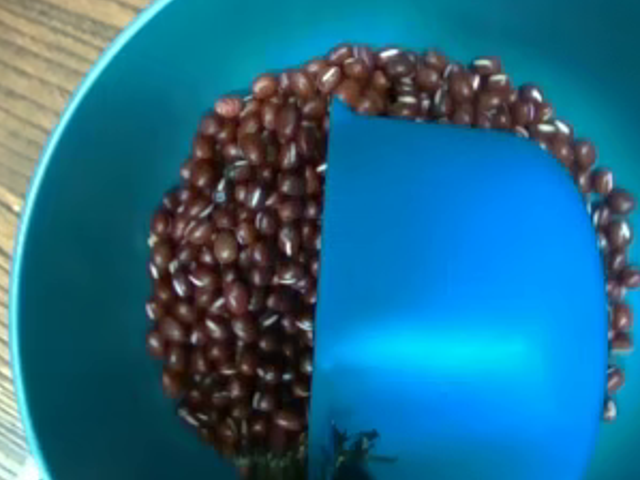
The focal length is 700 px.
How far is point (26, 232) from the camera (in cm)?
13.6
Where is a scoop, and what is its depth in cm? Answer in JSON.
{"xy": [459, 307], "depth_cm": 10.2}
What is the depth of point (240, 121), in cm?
18.0
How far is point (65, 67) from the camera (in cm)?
23.8
